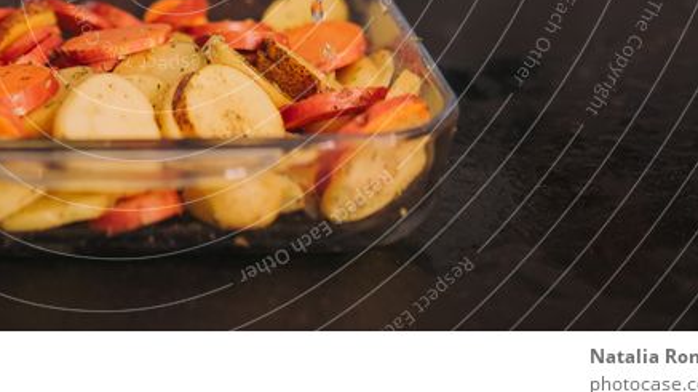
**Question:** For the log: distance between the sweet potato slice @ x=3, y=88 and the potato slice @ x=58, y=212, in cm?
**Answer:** Around 8.1 cm.

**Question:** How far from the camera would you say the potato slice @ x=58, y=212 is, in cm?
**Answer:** Its depth is about 84.5 cm.

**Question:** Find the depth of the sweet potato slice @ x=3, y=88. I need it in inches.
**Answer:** I'd estimate 35.4 in.

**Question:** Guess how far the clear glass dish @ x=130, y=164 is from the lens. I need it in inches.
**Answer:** Close to 32.3 in.

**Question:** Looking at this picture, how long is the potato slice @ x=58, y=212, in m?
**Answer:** Estimated 0.054 m.

